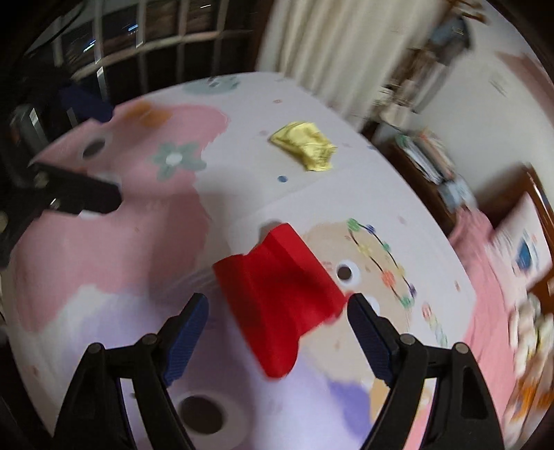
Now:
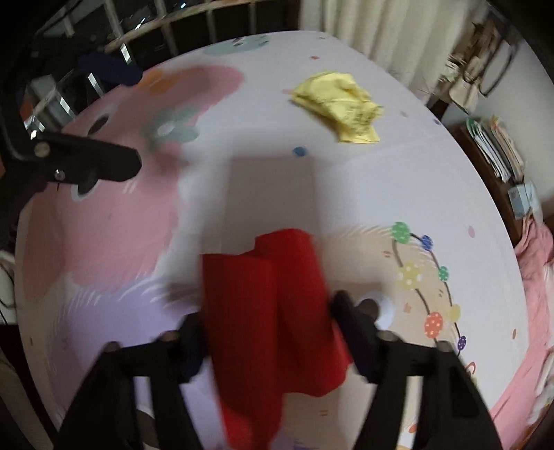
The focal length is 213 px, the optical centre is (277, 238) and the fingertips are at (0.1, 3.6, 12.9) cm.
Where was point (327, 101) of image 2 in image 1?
[302, 145]
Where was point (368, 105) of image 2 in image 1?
[328, 146]
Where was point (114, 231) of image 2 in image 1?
[145, 240]
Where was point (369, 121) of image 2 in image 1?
[328, 156]
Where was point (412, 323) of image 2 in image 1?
[374, 278]
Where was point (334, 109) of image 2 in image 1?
[306, 150]
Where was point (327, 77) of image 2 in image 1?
[299, 126]
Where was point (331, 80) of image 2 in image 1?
[303, 129]
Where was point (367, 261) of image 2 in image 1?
[336, 243]
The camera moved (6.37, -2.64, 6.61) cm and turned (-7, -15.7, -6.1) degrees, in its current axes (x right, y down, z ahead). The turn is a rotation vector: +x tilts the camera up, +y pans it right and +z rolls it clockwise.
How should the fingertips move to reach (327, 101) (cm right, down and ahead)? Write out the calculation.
Same point in image 1: (302, 145)
Lens distortion: large, but it has little effect on this depth
With the camera's turn undone = (302, 145) rotated by (7, 15.7, 6.1) degrees = (382, 109)
Parallax in x = 382 - 327 = 55 px
Pixels from centre = 382 - 277 = 105 px
Depth = (focal length * move right - pixels from centre * move ahead) / parallax = (213 * 6.37 - 105 * 6.61) / 55 = (1356.81 - 694.05) / 55 = 662.76 / 55 = 12.1 cm
Right of the camera ~ 3.4 cm
Down from the camera ~ -9.4 cm
Offset = (right, down, depth) - fingertips = (3.4, -9.4, 12.1) - (0.1, 3.6, 12.9) = (3.3, -13.0, -0.8) cm
Is that point where the fingertips would close? no
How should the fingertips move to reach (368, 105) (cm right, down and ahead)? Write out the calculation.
Same point in image 1: (328, 146)
Lens distortion: too large to triangulate
Estimated depth ~ 12.9 cm
Right of the camera ~ 7.0 cm
Down from the camera ~ -10.2 cm
Offset = (right, down, depth) - fingertips = (7.0, -10.2, 12.9) - (0.1, 3.6, 12.9) = (6.9, -13.8, 0.0) cm
Is that point where the fingertips would close? no
